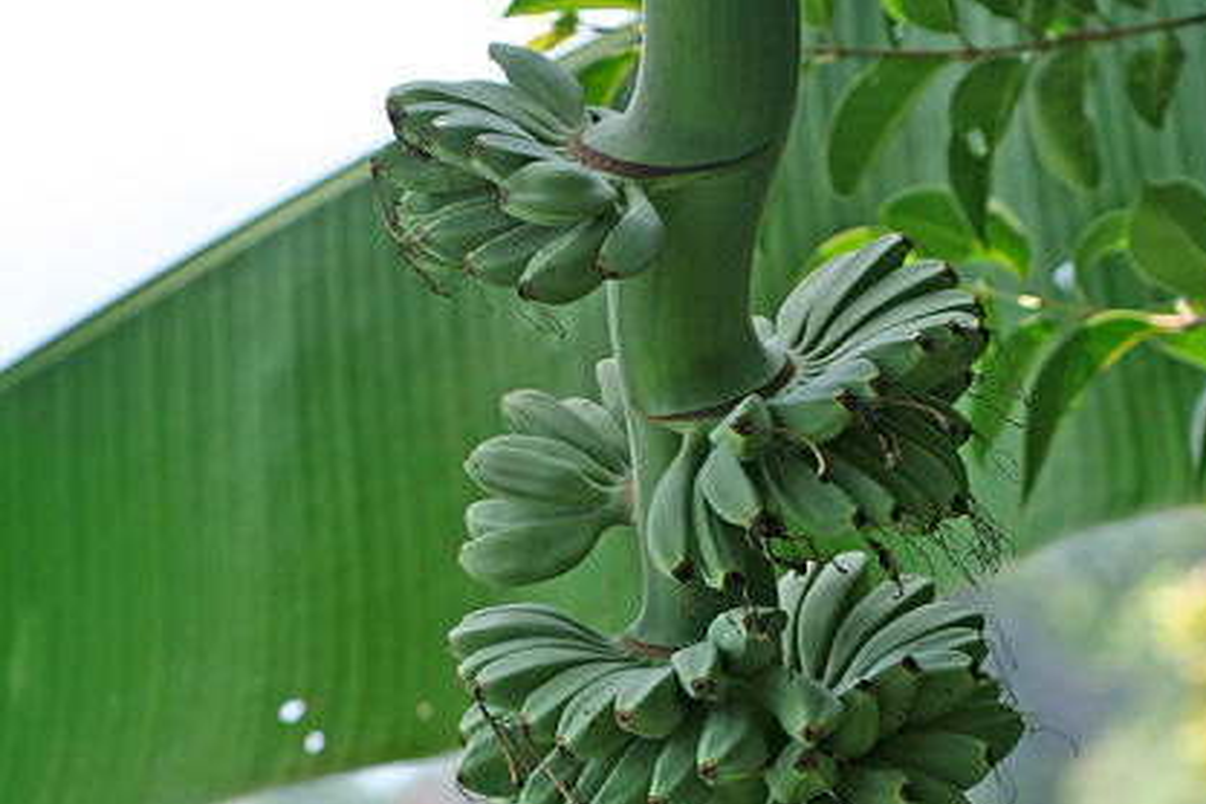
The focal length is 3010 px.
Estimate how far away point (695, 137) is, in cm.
115.8
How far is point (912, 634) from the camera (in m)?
1.205
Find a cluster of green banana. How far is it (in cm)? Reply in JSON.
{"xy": [733, 721], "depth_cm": 116.4}
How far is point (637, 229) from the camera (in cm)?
115.2
